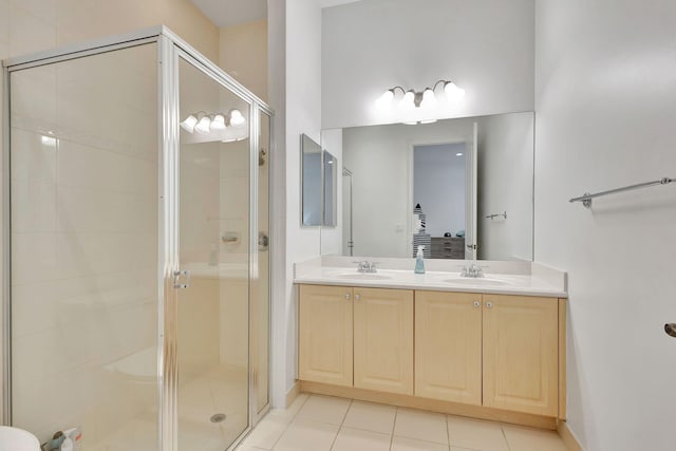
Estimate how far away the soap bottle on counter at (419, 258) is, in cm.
234.4
